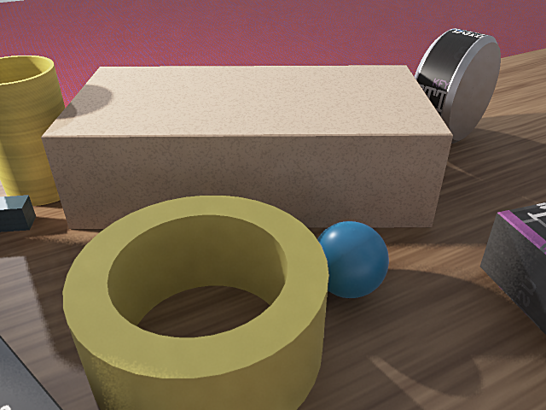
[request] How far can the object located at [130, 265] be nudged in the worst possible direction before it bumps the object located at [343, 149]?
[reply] ~1.3 inches
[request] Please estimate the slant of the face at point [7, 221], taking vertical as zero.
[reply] ~0 deg
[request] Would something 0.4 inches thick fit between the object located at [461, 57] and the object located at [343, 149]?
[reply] no
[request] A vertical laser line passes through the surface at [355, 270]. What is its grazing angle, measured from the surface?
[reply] ~26 deg
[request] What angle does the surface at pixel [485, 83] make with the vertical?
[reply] ~0 deg
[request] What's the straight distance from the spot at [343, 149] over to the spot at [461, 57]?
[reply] ~5.5 inches
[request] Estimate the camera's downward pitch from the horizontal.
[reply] ~35 deg
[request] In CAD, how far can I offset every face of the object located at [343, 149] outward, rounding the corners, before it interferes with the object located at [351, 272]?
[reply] ~1.3 inches
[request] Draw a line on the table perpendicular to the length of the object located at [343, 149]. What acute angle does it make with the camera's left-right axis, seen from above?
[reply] ~90 deg
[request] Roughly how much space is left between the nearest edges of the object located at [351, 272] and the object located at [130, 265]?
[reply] ~0.2 inches
